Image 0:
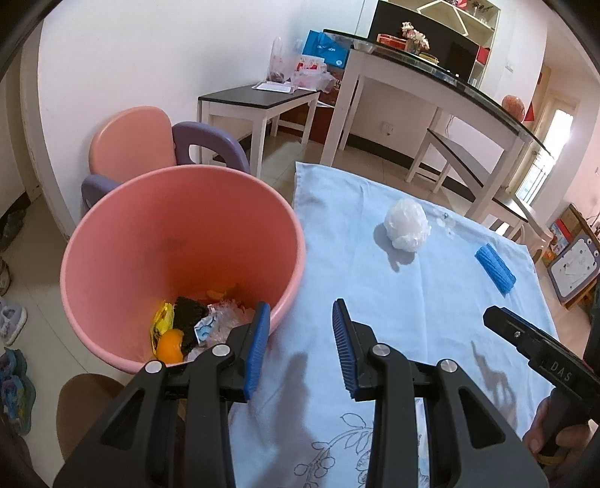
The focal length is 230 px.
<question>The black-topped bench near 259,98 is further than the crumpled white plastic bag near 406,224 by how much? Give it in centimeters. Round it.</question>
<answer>56 cm</answer>
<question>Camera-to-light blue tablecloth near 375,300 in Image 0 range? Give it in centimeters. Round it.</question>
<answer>21 cm</answer>
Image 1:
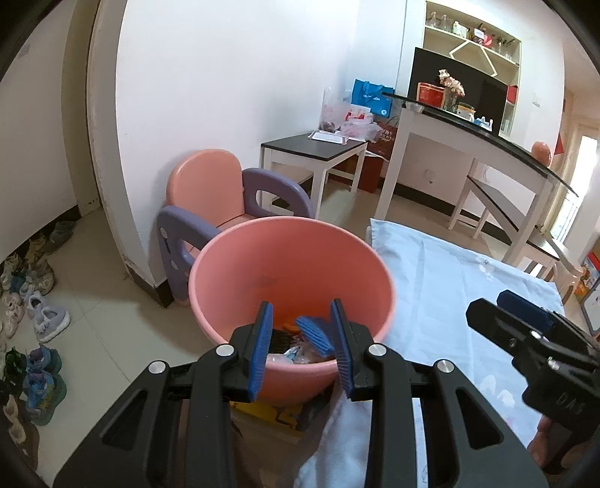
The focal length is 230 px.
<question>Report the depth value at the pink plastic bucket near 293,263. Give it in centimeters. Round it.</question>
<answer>36 cm</answer>
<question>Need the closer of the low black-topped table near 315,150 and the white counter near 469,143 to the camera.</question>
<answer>the white counter</answer>
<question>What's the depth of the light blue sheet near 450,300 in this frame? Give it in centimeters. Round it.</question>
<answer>28 cm</answer>
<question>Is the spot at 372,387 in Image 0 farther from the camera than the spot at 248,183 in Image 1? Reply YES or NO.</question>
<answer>NO</answer>
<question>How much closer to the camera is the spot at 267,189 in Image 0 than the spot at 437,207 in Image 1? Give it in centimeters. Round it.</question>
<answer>152 cm</answer>
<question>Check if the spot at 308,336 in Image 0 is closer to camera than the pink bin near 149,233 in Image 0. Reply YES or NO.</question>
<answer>YES</answer>
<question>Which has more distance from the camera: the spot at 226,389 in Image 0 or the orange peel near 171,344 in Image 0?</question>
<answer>the orange peel near 171,344 in Image 0</answer>
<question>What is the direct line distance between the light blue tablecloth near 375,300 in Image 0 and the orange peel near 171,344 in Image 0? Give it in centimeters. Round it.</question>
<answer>26 cm</answer>
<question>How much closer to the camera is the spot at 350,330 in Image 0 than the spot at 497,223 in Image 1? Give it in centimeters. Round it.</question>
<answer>144 cm</answer>
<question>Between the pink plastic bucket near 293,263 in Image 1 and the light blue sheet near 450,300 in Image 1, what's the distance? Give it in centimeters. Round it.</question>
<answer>25 cm</answer>
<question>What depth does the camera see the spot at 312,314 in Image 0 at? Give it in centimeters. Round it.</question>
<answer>17 cm</answer>
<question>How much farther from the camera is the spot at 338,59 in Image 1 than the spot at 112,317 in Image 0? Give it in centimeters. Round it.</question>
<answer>105 cm</answer>
